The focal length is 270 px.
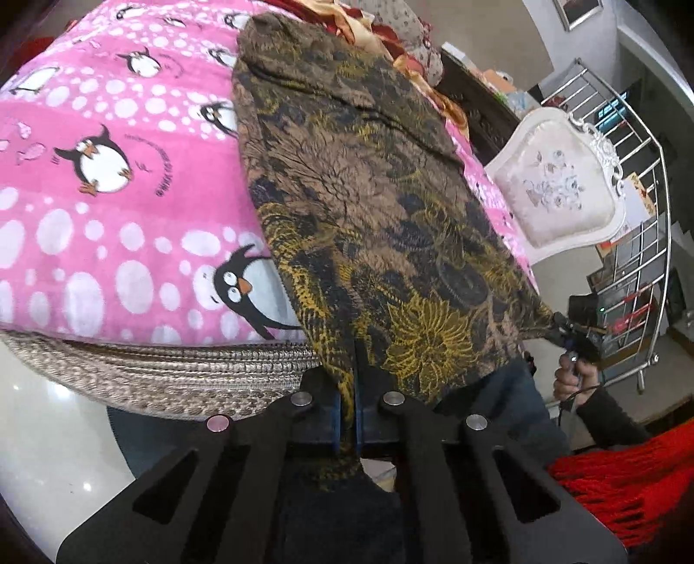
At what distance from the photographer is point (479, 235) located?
0.304 m

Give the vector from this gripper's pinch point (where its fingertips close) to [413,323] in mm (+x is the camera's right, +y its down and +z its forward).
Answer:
(47, -8, 44)

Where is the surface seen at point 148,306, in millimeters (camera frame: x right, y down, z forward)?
(-75, 9, 83)

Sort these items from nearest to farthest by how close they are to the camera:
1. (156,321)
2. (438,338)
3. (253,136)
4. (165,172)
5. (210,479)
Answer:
(210,479) < (156,321) < (165,172) < (253,136) < (438,338)

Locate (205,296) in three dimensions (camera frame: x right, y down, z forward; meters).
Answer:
(-0.059, 0.005, 0.104)

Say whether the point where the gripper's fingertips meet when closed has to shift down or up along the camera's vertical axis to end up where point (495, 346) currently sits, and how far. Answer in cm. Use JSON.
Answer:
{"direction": "down", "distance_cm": 2.6}

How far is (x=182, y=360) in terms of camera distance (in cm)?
9.6

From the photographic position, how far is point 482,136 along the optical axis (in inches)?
42.62

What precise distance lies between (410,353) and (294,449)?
0.372ft

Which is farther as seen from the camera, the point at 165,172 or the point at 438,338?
the point at 438,338

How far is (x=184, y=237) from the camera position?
105mm

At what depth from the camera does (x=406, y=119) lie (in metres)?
0.347

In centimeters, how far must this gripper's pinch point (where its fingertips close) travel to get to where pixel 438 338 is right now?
8.7

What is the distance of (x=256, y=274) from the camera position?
0.411 ft

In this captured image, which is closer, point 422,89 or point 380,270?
point 380,270

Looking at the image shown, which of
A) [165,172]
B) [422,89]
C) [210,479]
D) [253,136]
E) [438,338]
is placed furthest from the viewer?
[422,89]

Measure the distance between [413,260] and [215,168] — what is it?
155 mm

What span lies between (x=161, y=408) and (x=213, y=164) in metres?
0.131

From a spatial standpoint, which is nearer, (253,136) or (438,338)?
(253,136)

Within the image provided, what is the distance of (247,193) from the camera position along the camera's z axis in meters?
0.140

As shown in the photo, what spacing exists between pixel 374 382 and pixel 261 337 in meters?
0.056

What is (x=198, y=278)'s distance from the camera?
0.341ft

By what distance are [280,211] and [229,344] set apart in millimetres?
76

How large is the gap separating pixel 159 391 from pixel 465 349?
0.208 m

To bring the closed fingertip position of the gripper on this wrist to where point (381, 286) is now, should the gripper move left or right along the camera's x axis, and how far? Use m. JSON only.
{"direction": "right", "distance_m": 0.024}

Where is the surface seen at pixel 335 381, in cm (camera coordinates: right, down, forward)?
(-0.3, 3.5, 9.2)

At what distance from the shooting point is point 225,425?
0.063 meters
